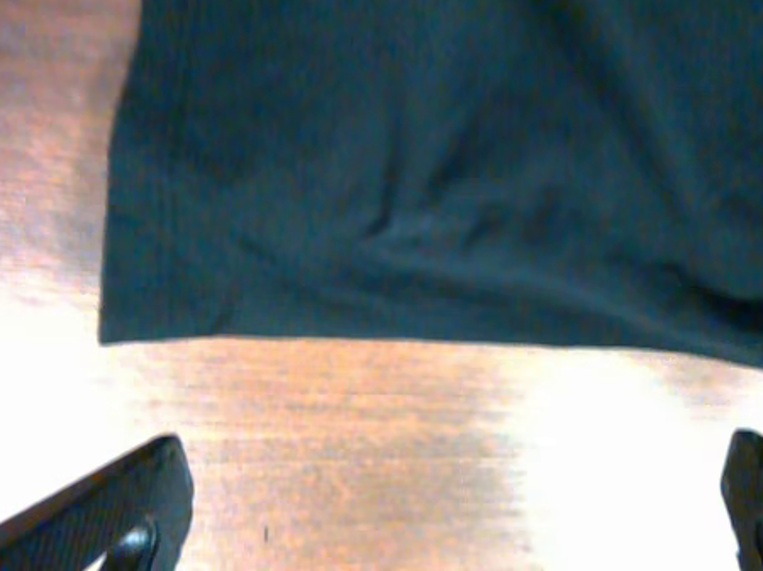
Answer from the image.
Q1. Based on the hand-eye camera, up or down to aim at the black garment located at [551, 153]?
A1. Up.

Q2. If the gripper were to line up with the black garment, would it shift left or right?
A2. Right.

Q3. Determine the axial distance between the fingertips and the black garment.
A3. About 0.101 metres.

